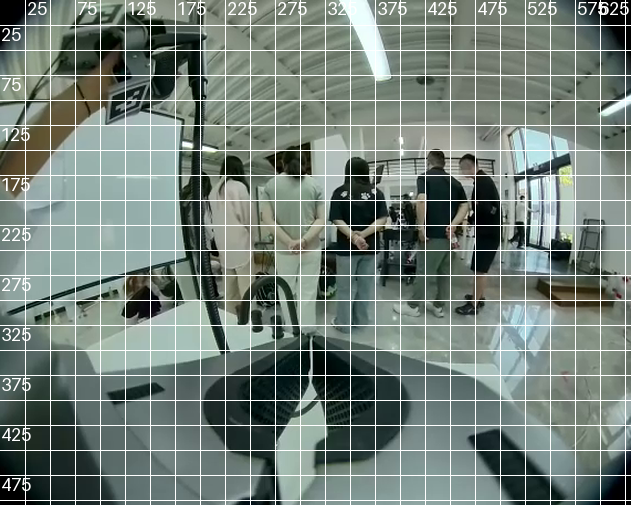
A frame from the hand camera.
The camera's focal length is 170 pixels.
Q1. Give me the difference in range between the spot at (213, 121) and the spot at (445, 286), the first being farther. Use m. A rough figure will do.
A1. ~0.7 metres.

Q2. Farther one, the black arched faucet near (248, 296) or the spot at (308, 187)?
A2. The spot at (308, 187).

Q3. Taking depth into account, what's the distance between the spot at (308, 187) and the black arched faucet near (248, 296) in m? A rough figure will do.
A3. ~0.9 metres.

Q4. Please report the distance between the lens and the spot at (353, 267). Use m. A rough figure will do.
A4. ~1.3 metres.

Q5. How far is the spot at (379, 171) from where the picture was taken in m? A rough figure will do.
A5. ~2.9 metres.

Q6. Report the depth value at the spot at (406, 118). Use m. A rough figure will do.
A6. ~2.0 metres.

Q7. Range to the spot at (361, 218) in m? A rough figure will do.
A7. ~1.1 metres.

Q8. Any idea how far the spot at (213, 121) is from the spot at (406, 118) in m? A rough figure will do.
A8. ~3.1 metres.

